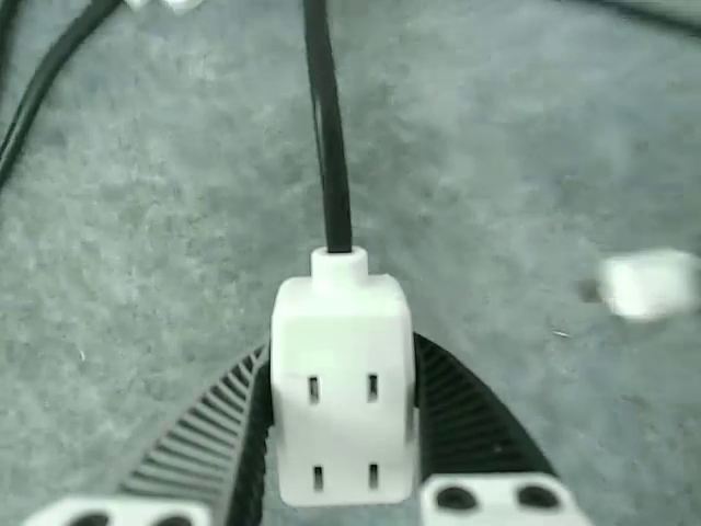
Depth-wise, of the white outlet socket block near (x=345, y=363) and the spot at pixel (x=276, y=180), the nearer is the white outlet socket block near (x=345, y=363).
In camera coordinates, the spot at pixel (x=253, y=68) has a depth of 13.8 centimeters.
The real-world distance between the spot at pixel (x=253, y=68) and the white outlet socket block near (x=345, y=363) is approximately 8.9 centimeters.
